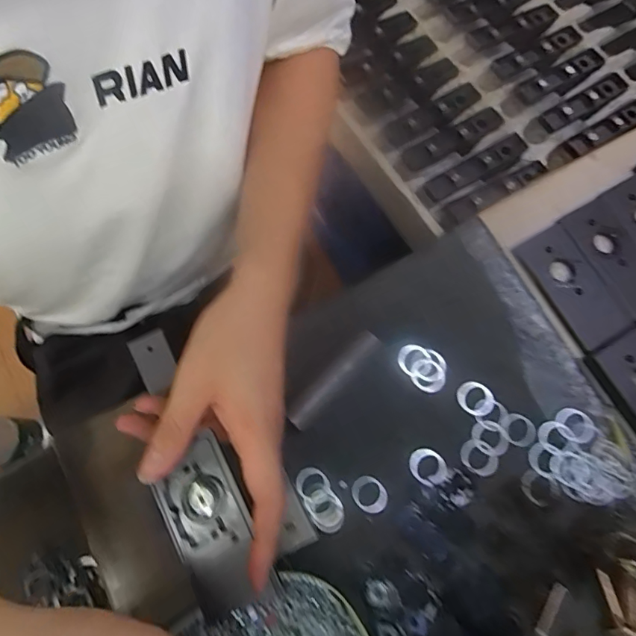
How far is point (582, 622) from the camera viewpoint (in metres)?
0.350

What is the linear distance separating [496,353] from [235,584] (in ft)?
0.882

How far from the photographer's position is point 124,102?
25.1cm

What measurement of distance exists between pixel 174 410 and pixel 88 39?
205 millimetres

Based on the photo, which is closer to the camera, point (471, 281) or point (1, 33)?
point (1, 33)

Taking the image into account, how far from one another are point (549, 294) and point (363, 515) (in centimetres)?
24.0

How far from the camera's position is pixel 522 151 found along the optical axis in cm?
60.2

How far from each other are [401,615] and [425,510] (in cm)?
7.3

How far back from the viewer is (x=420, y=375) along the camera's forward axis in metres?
0.391

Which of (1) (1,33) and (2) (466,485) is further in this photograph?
(2) (466,485)

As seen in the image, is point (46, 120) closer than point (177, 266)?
Yes

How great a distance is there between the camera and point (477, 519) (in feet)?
1.219

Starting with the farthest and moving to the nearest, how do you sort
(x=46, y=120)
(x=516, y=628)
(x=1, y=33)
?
(x=516, y=628) > (x=46, y=120) > (x=1, y=33)

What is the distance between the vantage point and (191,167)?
324 millimetres

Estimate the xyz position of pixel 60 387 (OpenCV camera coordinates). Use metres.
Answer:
(-0.269, 0.073, 0.487)

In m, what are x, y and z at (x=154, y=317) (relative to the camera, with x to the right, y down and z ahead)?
(-0.180, -0.001, 0.510)

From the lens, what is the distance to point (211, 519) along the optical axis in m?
0.301

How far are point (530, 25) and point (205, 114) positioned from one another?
0.589 metres

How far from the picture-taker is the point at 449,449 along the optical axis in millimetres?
381

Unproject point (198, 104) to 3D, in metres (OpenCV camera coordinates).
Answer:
(-0.074, -0.133, 0.285)

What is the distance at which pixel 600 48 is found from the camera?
63.8 centimetres

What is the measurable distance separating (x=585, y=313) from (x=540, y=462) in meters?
0.129

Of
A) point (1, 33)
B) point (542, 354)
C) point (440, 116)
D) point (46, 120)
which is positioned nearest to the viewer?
point (1, 33)
